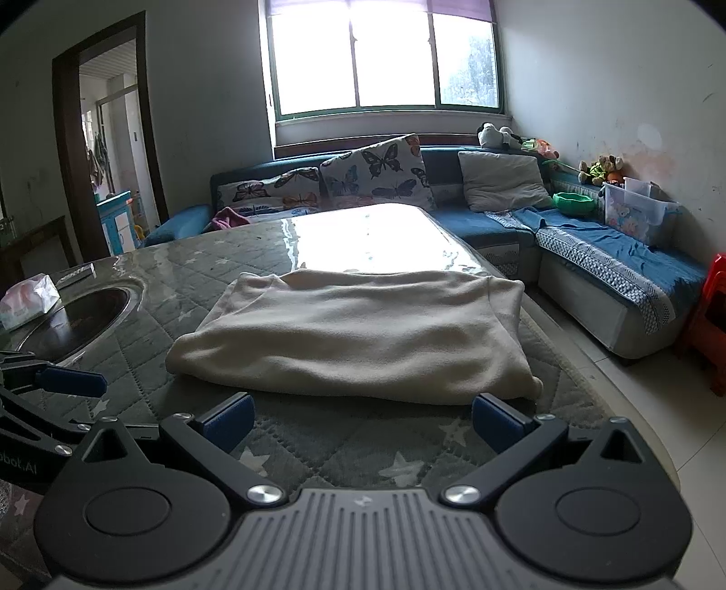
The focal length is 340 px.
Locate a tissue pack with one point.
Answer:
[27, 300]

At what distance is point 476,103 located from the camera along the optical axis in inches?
100.99

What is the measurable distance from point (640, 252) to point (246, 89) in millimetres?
2375

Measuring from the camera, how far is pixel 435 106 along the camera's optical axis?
2.544 metres

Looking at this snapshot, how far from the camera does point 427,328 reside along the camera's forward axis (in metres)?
0.226

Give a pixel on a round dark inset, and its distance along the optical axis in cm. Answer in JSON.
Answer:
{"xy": [77, 322], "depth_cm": 37.7}

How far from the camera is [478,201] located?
1.904 meters

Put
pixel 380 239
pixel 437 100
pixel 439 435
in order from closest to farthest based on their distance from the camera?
pixel 439 435, pixel 380 239, pixel 437 100

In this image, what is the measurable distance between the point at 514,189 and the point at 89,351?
2248 mm

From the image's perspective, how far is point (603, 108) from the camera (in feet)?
4.822

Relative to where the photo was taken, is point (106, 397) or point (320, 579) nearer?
point (320, 579)

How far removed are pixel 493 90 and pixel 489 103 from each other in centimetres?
14.0

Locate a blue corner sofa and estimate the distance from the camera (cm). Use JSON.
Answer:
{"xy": [590, 254], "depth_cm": 119.2}

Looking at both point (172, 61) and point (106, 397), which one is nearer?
point (106, 397)

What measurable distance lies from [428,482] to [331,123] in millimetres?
2810

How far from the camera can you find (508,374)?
0.596ft

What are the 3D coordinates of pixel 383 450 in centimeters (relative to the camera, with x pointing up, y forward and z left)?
(-7.4, 17.2, -1.1)

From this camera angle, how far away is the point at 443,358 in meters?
0.205

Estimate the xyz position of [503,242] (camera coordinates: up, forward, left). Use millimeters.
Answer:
(351, 1543, -694)

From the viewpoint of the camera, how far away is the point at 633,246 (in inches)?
48.53
